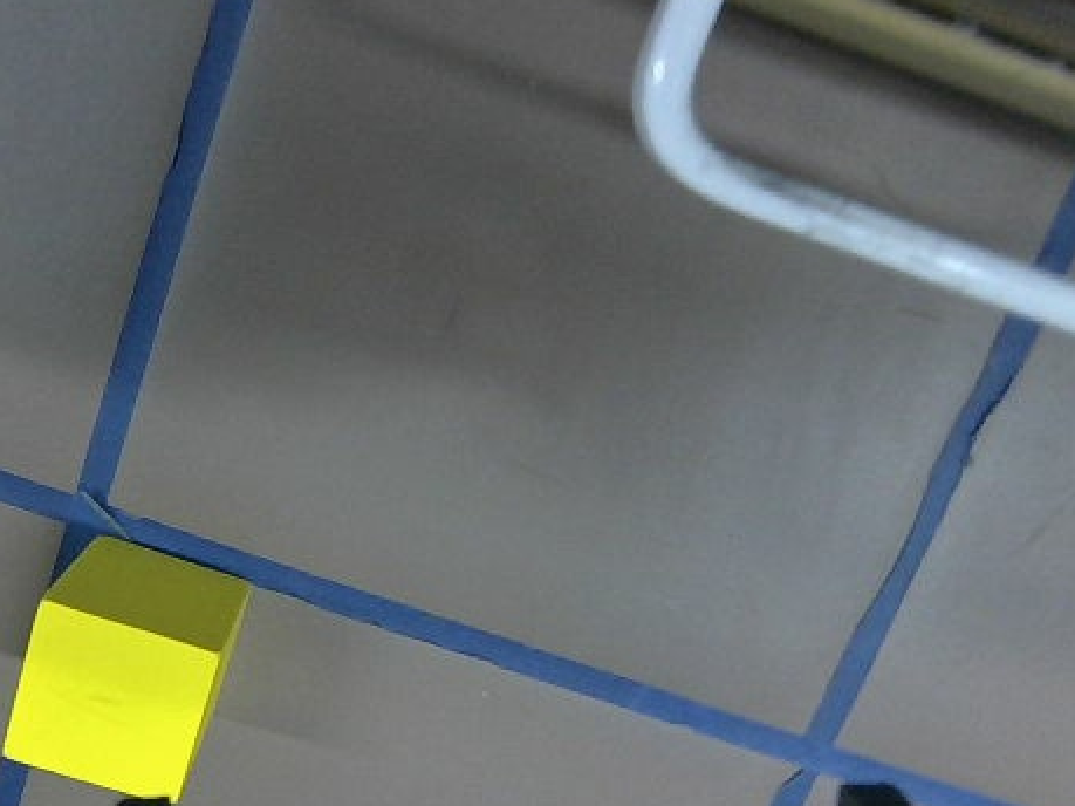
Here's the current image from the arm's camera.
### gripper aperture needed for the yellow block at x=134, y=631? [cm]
Approximately 5.1 centimeters.

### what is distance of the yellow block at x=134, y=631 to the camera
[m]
Approximately 0.286 meters.

